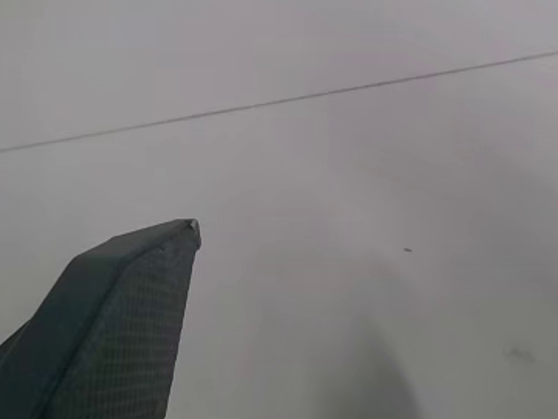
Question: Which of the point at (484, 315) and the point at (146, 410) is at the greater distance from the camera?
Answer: the point at (484, 315)

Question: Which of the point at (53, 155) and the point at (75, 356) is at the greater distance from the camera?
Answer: the point at (53, 155)

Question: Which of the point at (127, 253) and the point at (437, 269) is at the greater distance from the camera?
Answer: the point at (437, 269)

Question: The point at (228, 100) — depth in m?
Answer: 0.246 m

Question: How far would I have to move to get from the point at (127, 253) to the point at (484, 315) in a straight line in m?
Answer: 0.114 m

